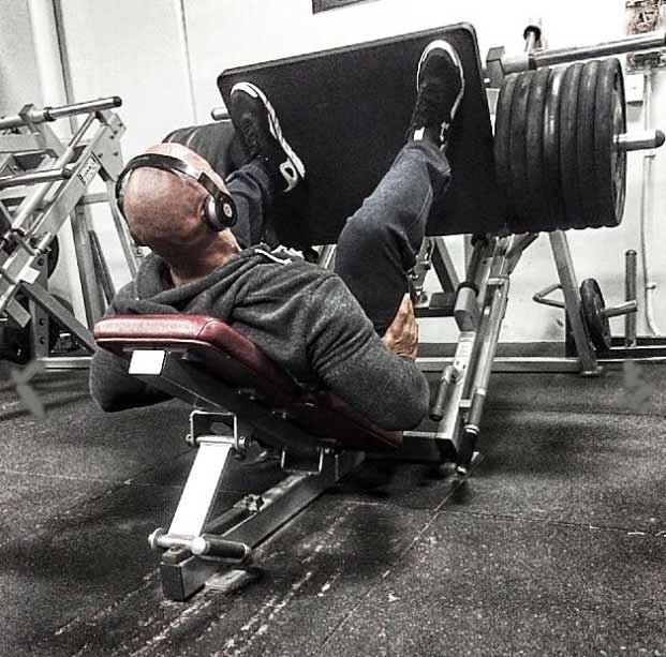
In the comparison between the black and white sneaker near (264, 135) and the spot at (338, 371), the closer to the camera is the spot at (338, 371).
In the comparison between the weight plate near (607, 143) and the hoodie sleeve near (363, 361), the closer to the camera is the hoodie sleeve.
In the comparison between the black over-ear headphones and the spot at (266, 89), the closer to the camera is the black over-ear headphones.
